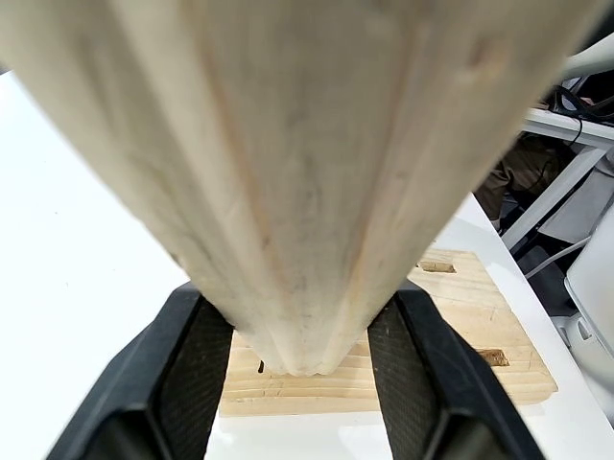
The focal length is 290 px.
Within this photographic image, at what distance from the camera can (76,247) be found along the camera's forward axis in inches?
8.74

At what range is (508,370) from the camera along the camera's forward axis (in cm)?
18.1

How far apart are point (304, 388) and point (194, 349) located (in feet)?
0.34

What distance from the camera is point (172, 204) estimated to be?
6.3cm

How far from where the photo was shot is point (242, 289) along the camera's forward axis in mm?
71

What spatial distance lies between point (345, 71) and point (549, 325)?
34.1 cm

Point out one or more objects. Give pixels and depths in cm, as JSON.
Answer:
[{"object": "leg", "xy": [289, 173], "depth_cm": 5.6}]

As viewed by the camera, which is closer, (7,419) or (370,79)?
(370,79)

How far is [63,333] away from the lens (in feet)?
0.59

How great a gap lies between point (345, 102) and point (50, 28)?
0.06 m

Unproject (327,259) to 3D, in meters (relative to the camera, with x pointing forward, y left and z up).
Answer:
(0.060, -0.004, -0.002)

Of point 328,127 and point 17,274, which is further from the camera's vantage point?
point 17,274

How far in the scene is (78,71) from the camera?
0.179 ft

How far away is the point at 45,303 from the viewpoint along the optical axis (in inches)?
7.48

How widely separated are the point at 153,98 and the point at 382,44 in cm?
4.1

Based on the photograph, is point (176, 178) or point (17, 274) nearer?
point (176, 178)

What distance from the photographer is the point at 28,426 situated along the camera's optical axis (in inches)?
5.78

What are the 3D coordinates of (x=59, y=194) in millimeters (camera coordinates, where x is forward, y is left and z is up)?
(252, 214, 50)
